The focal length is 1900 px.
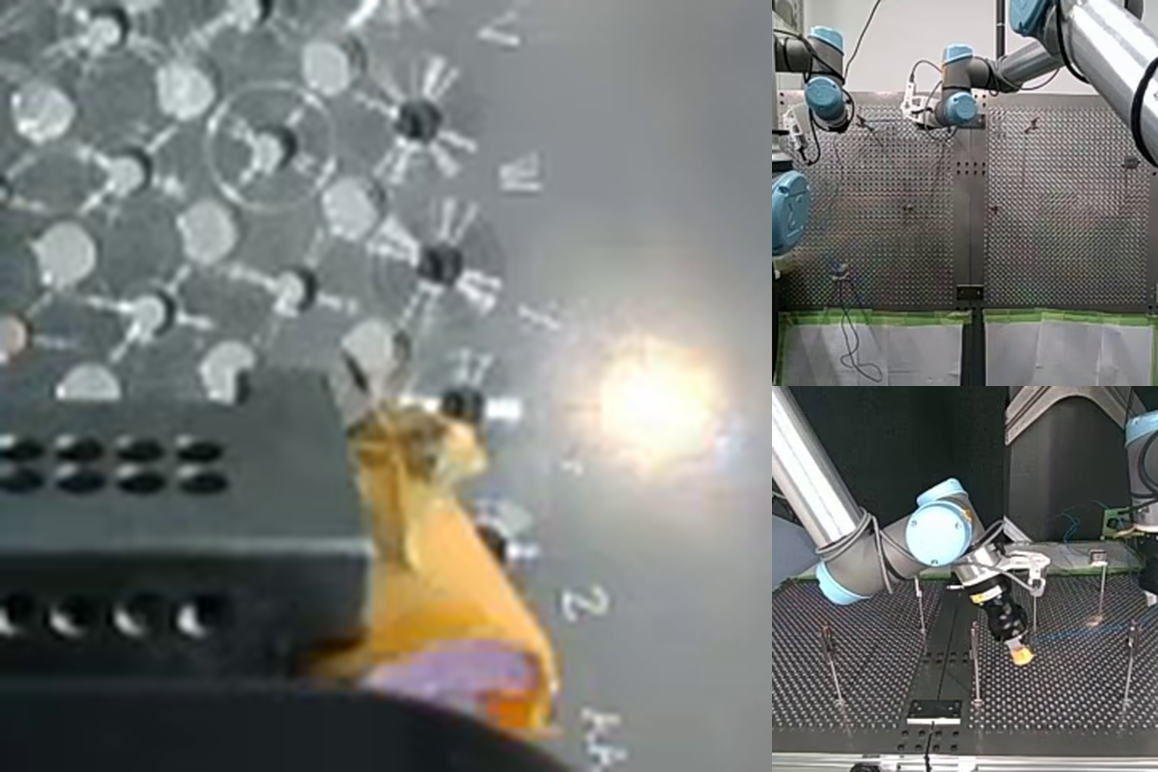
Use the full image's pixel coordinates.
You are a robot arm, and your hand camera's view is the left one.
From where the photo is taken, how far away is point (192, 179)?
0.921ft

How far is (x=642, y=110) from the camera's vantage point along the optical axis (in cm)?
29.4

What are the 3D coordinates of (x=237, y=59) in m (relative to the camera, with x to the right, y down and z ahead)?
(-0.022, -0.048, 0.282)

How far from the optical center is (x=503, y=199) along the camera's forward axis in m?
0.290

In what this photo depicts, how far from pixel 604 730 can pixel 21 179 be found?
11.8cm

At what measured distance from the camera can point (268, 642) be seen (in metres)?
0.120

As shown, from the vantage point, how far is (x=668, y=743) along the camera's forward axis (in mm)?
293

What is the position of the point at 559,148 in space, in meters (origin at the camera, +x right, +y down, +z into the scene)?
(0.025, -0.035, 0.291)

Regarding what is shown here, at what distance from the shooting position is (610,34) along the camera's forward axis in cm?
29.3

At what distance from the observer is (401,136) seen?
287 mm

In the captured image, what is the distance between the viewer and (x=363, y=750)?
85mm

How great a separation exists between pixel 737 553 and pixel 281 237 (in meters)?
0.082

